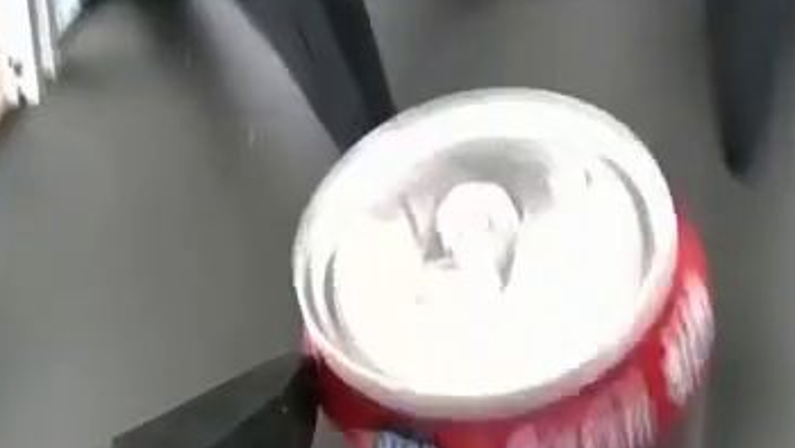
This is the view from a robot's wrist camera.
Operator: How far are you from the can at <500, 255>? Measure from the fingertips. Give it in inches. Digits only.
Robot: 1.0
